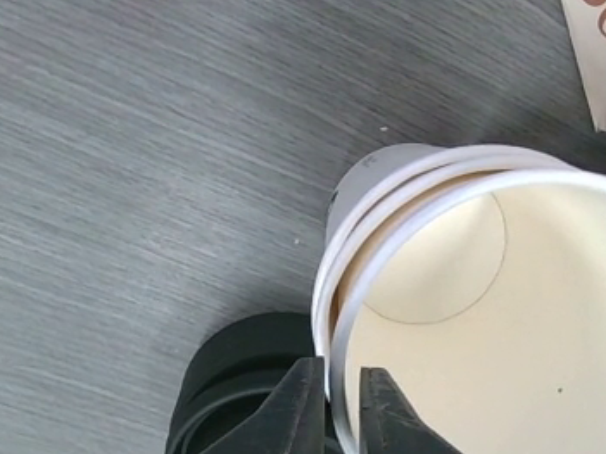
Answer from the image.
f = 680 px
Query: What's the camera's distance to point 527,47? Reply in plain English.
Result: 271 mm from the camera.
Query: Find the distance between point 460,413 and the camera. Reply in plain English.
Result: It's about 194 mm away.
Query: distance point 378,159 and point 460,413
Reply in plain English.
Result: Roughly 95 mm.
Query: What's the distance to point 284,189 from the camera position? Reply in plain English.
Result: I'd say 279 mm.
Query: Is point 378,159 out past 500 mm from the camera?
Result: no
